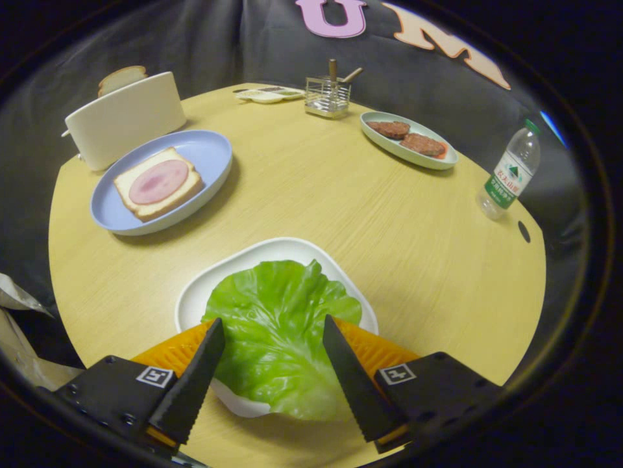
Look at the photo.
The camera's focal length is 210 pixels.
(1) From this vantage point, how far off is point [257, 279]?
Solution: 15.1 centimeters.
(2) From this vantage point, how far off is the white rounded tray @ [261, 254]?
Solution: 18.0 centimeters.
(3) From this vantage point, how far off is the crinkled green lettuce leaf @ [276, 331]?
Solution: 13.0 centimeters.
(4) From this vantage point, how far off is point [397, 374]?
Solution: 6.5 centimeters.
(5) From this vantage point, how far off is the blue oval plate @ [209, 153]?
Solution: 25.4 centimeters.
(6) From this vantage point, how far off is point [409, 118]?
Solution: 52.3 centimeters.
